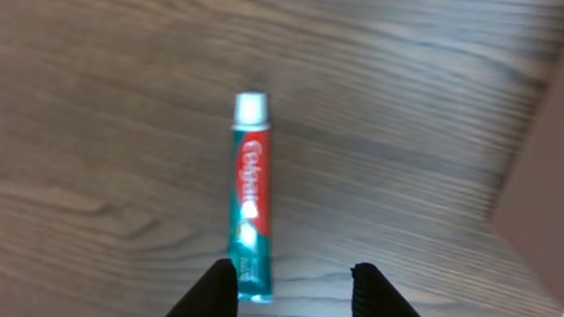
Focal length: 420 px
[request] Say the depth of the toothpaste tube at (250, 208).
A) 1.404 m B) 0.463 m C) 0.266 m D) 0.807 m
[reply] C
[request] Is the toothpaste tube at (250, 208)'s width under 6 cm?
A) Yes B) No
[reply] A
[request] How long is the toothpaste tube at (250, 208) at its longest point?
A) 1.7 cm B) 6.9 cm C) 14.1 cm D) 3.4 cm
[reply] C
